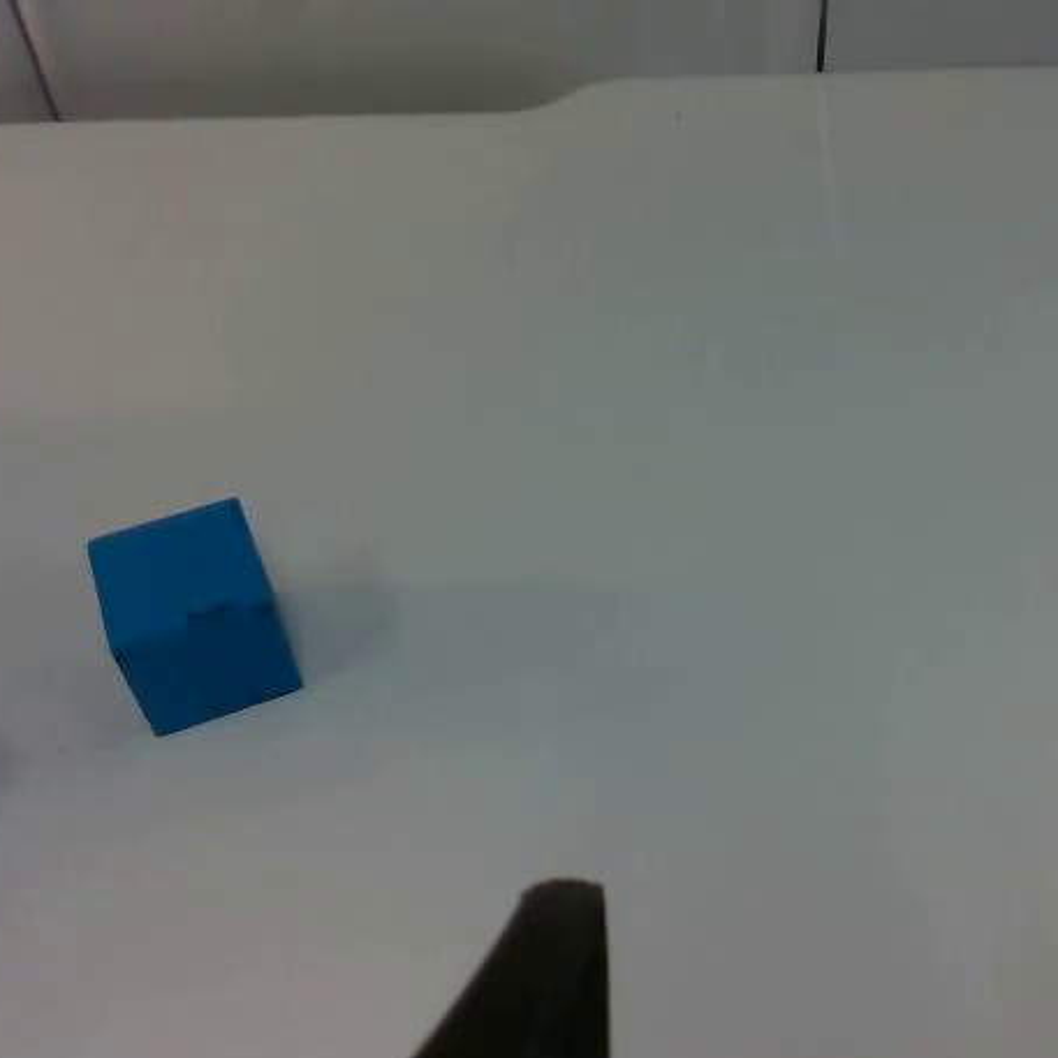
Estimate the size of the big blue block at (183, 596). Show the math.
Physical size ≈ 6.6 cm
Opposite edges: (158, 522), (222, 713)
Size in the image = √((222 − 158)² + (713 − 522)²) = 201 px
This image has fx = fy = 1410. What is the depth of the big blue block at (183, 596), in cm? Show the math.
Depth = focal length × physical size ÷ size in the image = 1410 × 6.6 ÷ 201 = 46.3 cm
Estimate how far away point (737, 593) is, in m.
0.503
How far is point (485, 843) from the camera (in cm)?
43.8
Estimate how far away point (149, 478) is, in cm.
54.6
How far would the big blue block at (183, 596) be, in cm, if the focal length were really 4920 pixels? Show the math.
Depth = focal length × physical size ÷ size in the image = 4920 × 6.6 ÷ 201 = 161.6 cm
